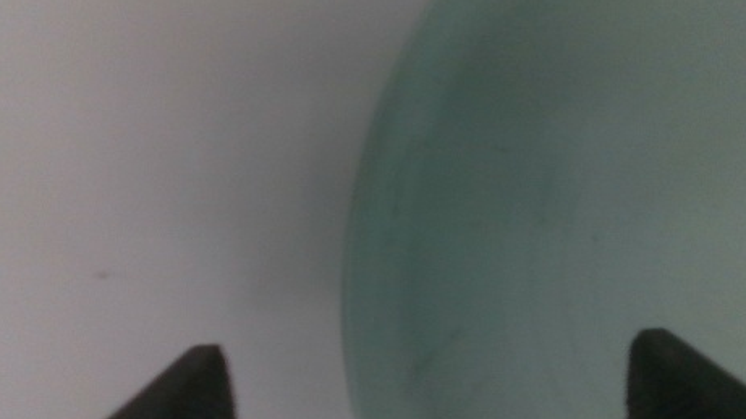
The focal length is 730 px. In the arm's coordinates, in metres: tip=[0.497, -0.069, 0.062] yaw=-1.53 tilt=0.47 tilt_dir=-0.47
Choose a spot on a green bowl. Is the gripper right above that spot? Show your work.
Green bowl: pixel (648, 157)
Where the gripper would land: (398, 352)
Offset right in the picture: about 0.060 m
Offset up in the picture: about 0.040 m
Picture right, in the arm's axes = (cos(yaw), sin(yaw)) = (cos(-1.53), sin(-1.53)) = (0.041, -0.999)
Picture up, in the arm's axes = (-sin(yaw), cos(yaw)) = (0.999, 0.041)
Move = offset right * picture right + offset up * picture up = 0.060 * (0.041, -0.999) + 0.040 * (0.999, 0.041) = (0.042, -0.058) m
New position = tip + move = (0.497, -0.069) + (0.042, -0.058) = (0.539, -0.127) m
Distance to move = sqrt(0.042^2 + (-0.058)^2) = 0.072 m
Lined up (within 0.02 m)? 0.072 >= 0.02, so no
